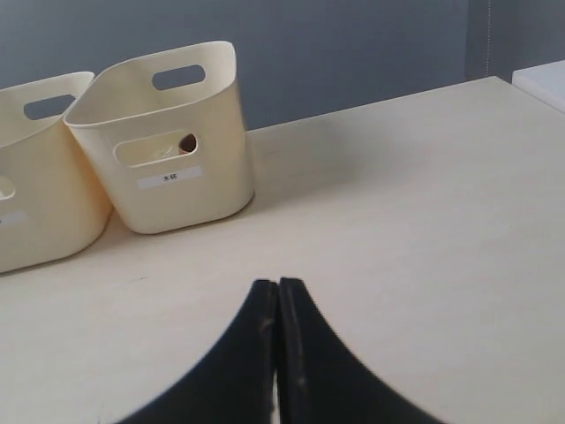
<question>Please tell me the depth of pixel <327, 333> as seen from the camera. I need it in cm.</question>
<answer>8.8 cm</answer>
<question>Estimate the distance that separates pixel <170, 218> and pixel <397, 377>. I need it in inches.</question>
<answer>11.2 in</answer>
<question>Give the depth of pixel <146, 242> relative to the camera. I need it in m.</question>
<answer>0.480 m</answer>
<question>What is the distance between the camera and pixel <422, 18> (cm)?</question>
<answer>90.9 cm</answer>
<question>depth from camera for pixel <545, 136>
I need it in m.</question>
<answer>0.505 m</answer>
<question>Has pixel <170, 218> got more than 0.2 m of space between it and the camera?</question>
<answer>yes</answer>
